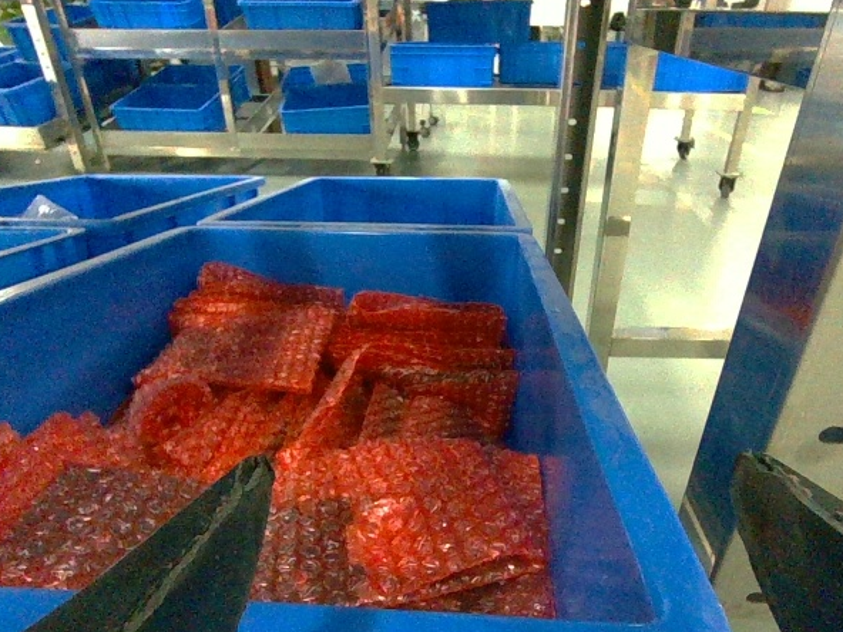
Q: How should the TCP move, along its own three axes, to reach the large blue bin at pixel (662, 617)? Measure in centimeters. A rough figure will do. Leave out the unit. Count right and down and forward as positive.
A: (+4, +5, +1)
